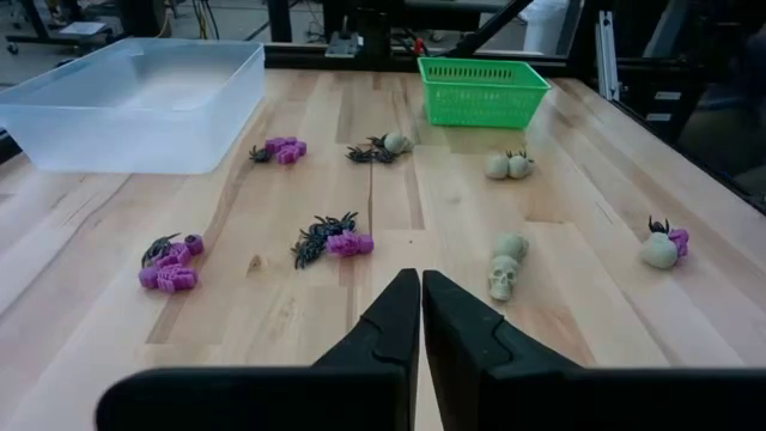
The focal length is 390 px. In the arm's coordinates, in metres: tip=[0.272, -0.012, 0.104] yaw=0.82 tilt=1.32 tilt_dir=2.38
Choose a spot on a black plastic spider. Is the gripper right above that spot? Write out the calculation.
Black plastic spider: pixel (259, 155)
Spot straight below the gripper: below the image
Offset right in the image ~ -0.139 m
Offset up in the image ~ 0.286 m
Image right, in the arm's axes = (cos(yaw), sin(yaw)) = (cos(0.82), sin(0.82)) = (0.682, 0.731)
Image up, in the arm's axes = (-sin(yaw), cos(yaw)) = (-0.731, 0.682)
Move = offset right * image right + offset up * image up = -0.139 * (0.682, 0.731) + 0.286 * (-0.731, 0.682) = (-0.304, 0.093) m
New position = tip + move = (0.272, -0.012) + (-0.304, 0.093) = (-0.032, 0.081) m
Length of the move = sqrt((-0.304)**2 + 0.093**2) = 0.318 m
Lined up (within 0.02 m)? 0.318 >= 0.02, so no
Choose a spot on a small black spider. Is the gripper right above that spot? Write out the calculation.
Small black spider: pixel (158, 249)
Spot straight below the gripper: below the image
Offset right in the image ~ -0.169 m
Offset up in the image ~ 0.132 m
Image right, in the arm's axes = (cos(yaw), sin(yaw)) = (cos(0.82), sin(0.82)) = (0.682, 0.731)
Image up, in the arm's axes = (-sin(yaw), cos(yaw)) = (-0.731, 0.682)
Move = offset right * image right + offset up * image up = -0.169 * (0.682, 0.731) + 0.132 * (-0.731, 0.682) = (-0.212, -0.034) m
New position = tip + move = (0.272, -0.012) + (-0.212, -0.034) = (0.060, -0.046) m
Length of the move = sqrt((-0.212)**2 + (-0.034)**2) = 0.215 m
Lined up (within 0.02 m)? 0.215 >= 0.02, so no
